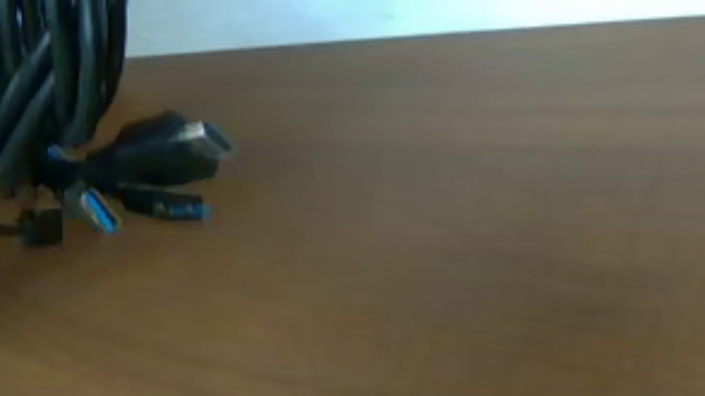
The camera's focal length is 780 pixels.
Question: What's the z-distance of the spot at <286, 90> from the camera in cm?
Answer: 85cm.

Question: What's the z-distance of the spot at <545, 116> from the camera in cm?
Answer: 62cm.

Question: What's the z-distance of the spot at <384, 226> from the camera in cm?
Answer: 62cm.

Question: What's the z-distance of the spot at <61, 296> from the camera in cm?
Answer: 77cm.

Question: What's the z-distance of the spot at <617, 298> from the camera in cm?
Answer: 47cm.

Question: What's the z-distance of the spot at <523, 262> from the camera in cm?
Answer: 52cm.

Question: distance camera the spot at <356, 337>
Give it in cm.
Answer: 55cm.

